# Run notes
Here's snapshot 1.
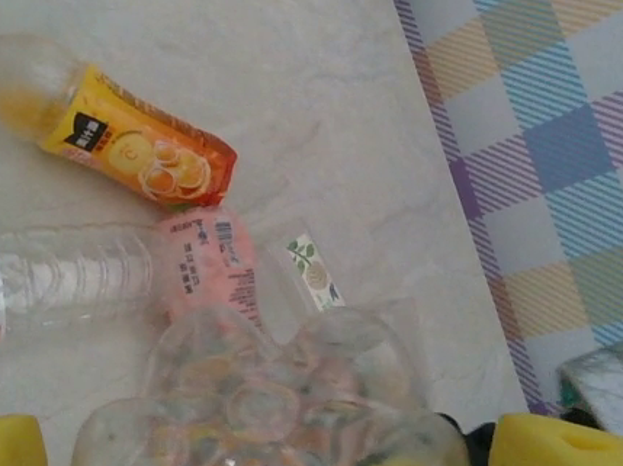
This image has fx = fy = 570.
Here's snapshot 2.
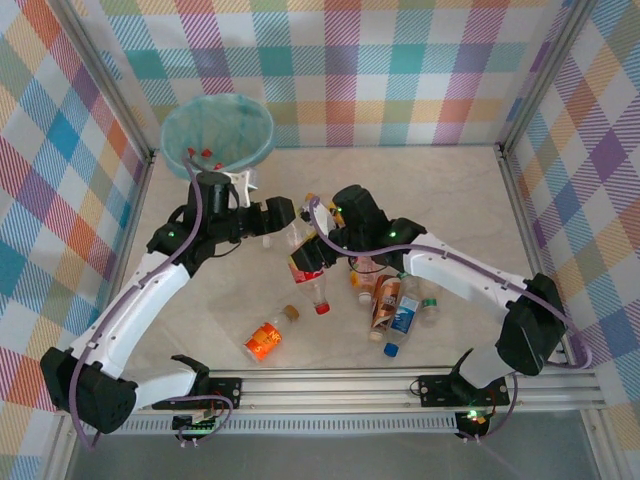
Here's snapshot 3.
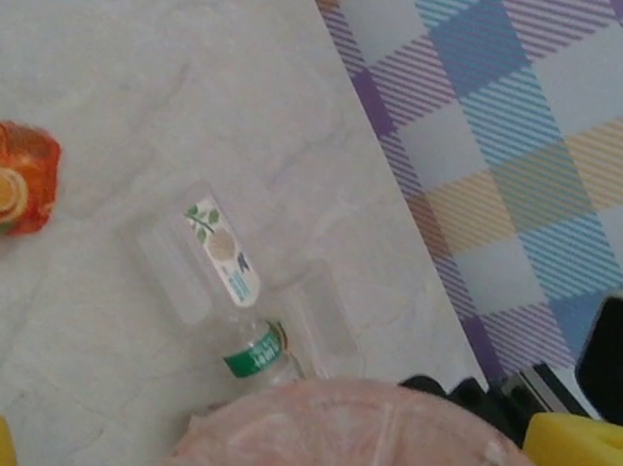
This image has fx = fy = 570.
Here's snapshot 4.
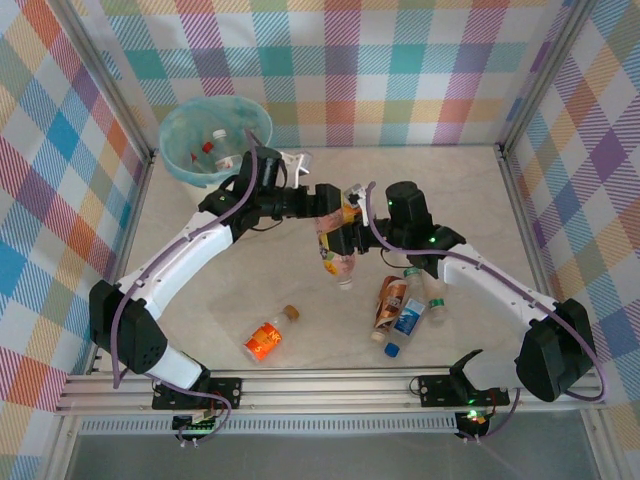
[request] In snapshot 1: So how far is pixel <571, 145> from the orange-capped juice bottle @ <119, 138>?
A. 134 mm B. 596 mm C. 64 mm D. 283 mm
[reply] B. 596 mm
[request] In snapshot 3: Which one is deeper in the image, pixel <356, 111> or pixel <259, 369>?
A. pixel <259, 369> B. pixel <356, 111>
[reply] B. pixel <356, 111>
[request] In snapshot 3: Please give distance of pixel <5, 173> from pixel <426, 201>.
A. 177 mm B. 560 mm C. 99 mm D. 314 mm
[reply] B. 560 mm
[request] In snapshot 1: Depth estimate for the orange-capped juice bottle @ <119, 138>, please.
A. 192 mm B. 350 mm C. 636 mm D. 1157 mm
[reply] B. 350 mm
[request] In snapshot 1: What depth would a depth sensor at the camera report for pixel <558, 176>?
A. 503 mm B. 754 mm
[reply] B. 754 mm
